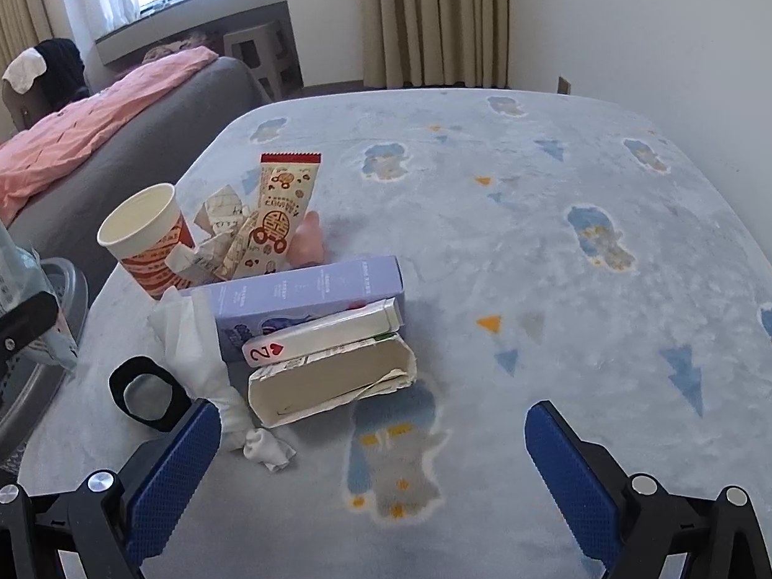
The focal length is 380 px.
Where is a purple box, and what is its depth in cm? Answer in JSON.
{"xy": [254, 305], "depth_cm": 21.3}
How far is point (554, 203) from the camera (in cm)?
31.8
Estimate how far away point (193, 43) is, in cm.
171.6
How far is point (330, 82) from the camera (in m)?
1.805
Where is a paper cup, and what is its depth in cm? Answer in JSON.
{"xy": [130, 238], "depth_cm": 21.8}
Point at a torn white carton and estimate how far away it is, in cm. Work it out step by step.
Position in the image: (296, 389)
Edges: (249, 402), (414, 356)
Apparent size = √((414 - 249)² + (402 - 356)²) = 171 px
Real size ≈ 8.7 cm
Distance = focal length · real size / apparent size = 380 · 8.7 / 171 = 19.3 cm
